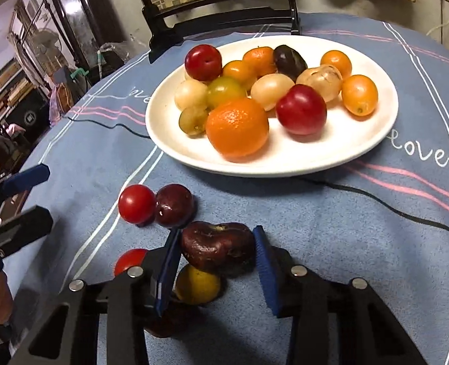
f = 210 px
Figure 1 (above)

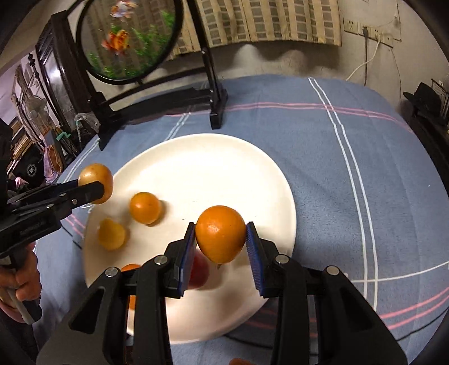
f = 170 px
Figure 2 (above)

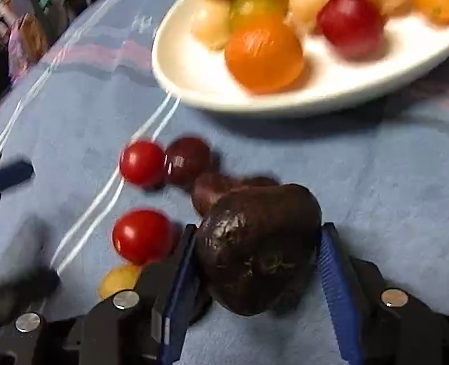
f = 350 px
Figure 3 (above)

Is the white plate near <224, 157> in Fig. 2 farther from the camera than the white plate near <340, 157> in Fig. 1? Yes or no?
yes
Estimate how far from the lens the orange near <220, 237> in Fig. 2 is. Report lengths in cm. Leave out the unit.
10.0
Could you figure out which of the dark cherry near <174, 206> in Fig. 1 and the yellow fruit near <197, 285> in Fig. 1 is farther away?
dark cherry
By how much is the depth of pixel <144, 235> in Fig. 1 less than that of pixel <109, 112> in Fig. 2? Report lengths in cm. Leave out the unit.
25.0
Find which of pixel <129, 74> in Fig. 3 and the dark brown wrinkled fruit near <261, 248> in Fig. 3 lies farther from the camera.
pixel <129, 74> in Fig. 3
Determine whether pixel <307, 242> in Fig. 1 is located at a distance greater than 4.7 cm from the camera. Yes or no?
yes
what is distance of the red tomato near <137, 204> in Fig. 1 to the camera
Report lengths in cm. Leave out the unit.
14.3
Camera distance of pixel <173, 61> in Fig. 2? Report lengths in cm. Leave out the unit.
80.5
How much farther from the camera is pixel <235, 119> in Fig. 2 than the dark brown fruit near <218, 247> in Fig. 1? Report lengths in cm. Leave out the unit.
20.2
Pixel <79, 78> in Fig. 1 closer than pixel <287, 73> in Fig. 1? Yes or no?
no
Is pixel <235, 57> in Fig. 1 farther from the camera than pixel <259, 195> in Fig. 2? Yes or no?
yes
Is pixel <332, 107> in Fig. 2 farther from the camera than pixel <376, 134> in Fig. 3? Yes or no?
yes
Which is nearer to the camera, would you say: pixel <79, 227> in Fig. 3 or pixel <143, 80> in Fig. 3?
pixel <79, 227> in Fig. 3
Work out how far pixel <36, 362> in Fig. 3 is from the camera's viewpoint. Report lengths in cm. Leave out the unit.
5.9
